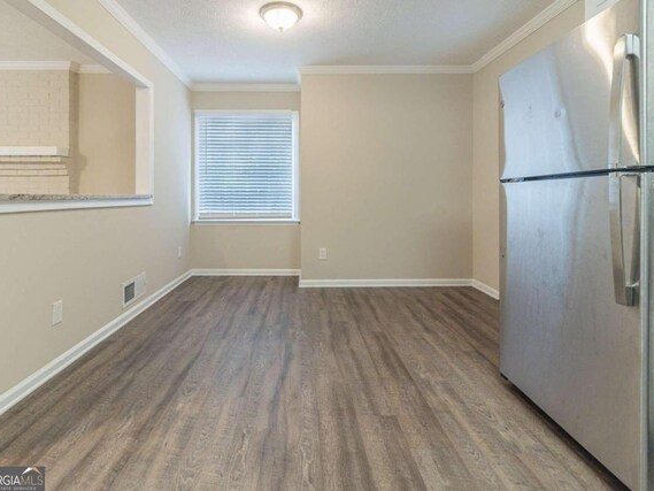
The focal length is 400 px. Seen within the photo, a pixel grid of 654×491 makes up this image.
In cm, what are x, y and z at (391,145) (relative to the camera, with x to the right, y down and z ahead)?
(76, -118, 465)

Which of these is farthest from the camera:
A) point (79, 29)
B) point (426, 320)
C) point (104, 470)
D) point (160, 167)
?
point (160, 167)

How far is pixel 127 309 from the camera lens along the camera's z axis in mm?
3369

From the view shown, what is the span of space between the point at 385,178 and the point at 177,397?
11.1 feet

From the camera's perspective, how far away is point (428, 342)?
2.84 meters

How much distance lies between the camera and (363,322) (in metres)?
3.34

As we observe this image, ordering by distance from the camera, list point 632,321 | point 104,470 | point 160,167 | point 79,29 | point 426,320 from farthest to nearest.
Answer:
point 160,167 > point 426,320 > point 79,29 > point 104,470 > point 632,321

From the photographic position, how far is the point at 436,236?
4742 mm

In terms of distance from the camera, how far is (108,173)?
15.2ft

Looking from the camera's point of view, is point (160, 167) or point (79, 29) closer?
point (79, 29)

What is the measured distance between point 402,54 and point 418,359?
319 cm

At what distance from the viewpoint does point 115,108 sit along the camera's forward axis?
181 inches

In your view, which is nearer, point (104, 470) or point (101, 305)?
point (104, 470)

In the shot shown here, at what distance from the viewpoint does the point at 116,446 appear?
5.38 ft

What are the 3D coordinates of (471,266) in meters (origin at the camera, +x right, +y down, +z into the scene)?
(1.74, 0.25, 4.72)

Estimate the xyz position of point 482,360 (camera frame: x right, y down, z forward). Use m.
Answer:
(0.98, 0.73, 2.48)

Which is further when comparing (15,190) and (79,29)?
(15,190)

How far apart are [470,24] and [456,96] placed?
47.6 inches

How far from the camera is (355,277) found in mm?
4772

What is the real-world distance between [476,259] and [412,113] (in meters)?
1.87

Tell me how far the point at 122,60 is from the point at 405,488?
3.57m

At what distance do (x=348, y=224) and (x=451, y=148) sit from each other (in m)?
1.51

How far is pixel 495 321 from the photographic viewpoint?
3300 millimetres
